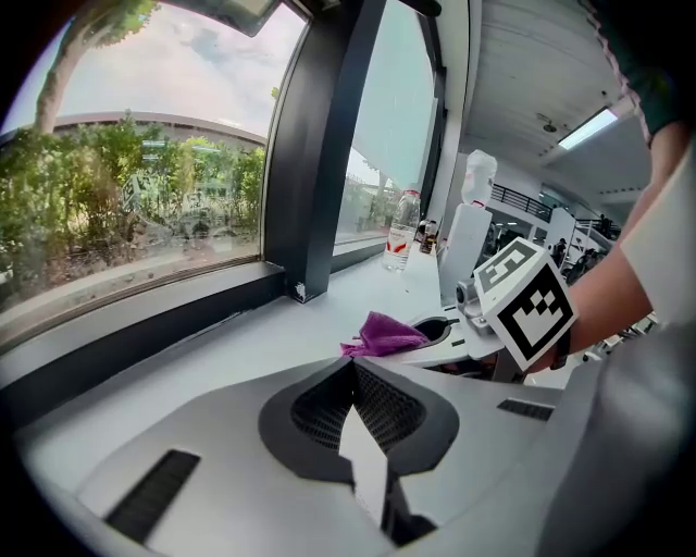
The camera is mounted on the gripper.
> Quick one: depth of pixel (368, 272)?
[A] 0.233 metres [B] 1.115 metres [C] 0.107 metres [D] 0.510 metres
[D] 0.510 metres
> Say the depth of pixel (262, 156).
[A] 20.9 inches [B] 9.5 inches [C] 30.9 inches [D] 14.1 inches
[B] 9.5 inches
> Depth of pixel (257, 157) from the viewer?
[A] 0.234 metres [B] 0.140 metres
[A] 0.234 metres
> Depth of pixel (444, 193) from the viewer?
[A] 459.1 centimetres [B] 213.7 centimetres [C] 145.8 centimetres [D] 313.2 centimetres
[B] 213.7 centimetres
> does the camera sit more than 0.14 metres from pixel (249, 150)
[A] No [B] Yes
[B] Yes
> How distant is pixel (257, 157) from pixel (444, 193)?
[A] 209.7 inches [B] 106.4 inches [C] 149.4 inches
[B] 106.4 inches
